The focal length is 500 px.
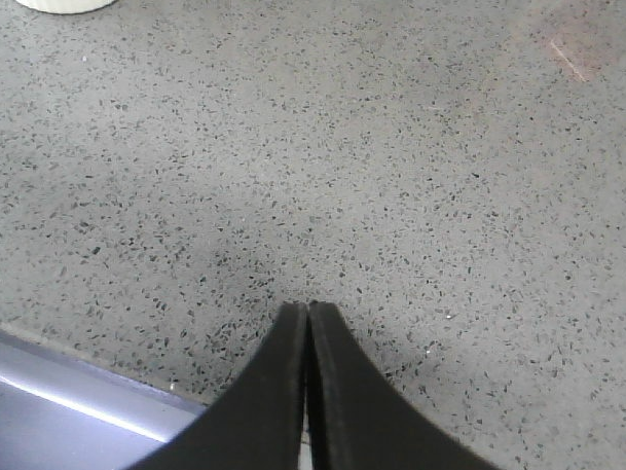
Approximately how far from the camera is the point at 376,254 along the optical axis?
9.43 inches

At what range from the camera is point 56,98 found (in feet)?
0.828

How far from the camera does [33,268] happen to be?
214mm

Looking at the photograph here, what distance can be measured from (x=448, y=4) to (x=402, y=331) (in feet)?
0.746

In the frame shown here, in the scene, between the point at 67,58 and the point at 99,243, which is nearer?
the point at 99,243

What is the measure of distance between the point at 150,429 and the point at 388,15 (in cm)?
26.9

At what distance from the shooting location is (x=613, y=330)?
0.787 ft

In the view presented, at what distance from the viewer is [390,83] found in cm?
29.2

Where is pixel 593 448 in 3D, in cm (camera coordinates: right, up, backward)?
(11.5, -8.8, -21.4)

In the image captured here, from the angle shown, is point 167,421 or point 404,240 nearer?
point 167,421

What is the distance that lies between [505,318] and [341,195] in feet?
0.310

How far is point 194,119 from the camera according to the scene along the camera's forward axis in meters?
0.260

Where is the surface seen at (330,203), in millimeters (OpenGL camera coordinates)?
(9, 16, -249)

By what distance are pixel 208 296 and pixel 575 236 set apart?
0.186 meters

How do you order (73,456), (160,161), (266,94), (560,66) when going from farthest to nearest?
1. (560,66)
2. (266,94)
3. (160,161)
4. (73,456)

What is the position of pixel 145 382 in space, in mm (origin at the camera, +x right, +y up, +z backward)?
(-66, -58, -201)

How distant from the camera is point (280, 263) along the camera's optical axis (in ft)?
0.755

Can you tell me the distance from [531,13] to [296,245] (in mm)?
242

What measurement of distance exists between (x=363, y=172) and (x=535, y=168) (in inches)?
3.82

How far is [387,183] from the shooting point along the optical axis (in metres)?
0.259

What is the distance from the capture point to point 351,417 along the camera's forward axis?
7.1 cm

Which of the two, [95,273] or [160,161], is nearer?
[95,273]

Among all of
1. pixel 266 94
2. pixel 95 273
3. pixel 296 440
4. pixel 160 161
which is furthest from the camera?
pixel 266 94
